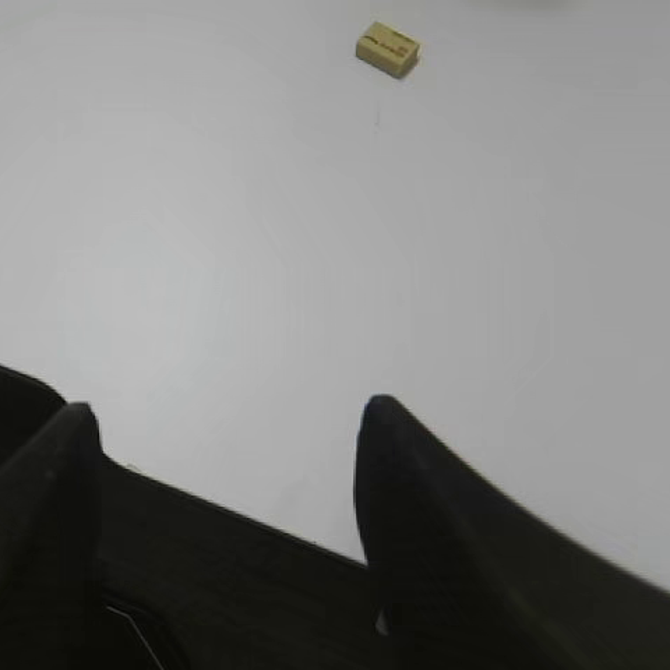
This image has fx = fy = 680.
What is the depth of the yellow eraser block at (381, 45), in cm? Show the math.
True span ≈ 3.3 cm
Opposite edges: (363, 36), (414, 63)
Span in pixels = sqrt((414 - 363)^2 + (63 - 36)^2) = 58 px
Distance from the camera = focal length * true span / span in pixels = 680 * 3.3 / 58 = 38.7 cm
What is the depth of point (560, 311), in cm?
33.7
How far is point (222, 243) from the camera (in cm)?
35.9
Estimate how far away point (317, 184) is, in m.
0.373
